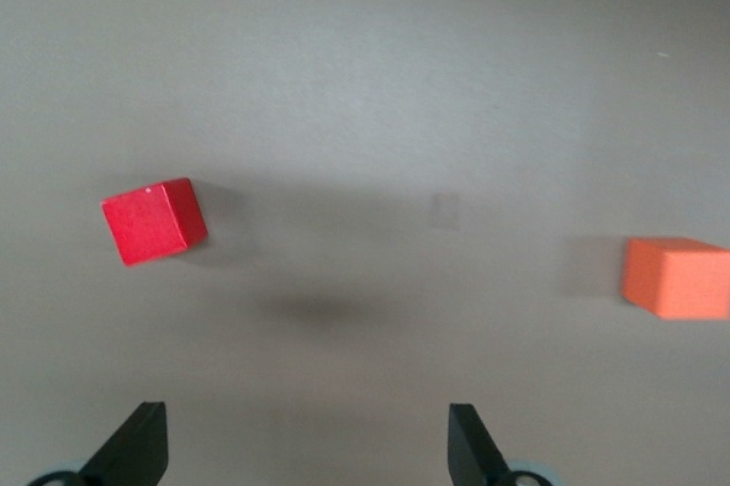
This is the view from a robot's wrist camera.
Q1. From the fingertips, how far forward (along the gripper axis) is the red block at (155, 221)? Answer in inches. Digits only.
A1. 6.8

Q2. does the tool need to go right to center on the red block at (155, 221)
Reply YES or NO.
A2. NO.

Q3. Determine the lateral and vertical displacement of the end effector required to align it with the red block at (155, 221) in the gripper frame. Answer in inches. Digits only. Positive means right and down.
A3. -4.6, -2.2

